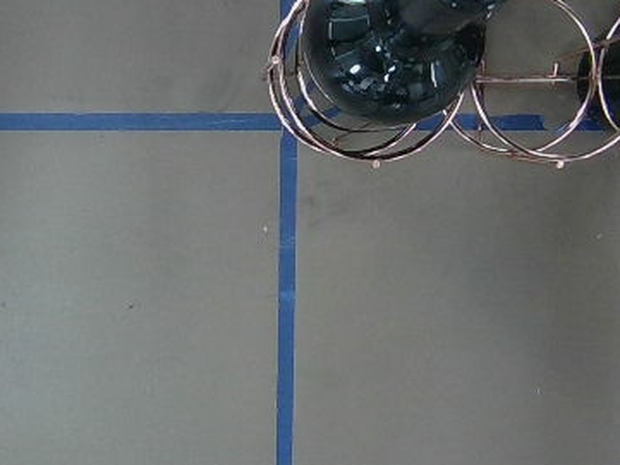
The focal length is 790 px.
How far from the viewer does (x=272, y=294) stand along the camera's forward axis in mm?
474

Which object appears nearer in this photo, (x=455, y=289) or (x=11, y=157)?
(x=11, y=157)

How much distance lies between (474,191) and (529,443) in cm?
16.3

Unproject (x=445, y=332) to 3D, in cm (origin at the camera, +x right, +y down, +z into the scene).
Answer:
(8.2, 6.0, 48.9)

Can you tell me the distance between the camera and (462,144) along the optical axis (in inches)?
18.63

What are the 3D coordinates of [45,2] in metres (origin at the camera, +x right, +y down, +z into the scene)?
(-0.149, -0.129, 0.436)

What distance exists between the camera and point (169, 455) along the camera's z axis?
482mm

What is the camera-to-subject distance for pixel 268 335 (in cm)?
47.8

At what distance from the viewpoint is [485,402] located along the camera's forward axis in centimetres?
49.9

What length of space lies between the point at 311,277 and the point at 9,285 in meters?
0.18

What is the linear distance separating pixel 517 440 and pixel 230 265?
0.21 m

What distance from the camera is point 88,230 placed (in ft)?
1.50

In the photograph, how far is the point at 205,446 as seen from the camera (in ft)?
1.59

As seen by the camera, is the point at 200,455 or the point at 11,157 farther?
the point at 200,455

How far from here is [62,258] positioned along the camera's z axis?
45.8 cm

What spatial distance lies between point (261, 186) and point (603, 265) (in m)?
0.21

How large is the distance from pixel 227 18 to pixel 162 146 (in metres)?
0.08

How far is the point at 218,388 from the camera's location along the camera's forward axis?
0.48 metres

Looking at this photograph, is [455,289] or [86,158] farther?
[455,289]

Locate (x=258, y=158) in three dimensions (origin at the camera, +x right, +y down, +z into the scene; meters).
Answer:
(-0.030, -0.043, 0.462)

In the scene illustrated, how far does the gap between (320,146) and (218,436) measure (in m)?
0.20
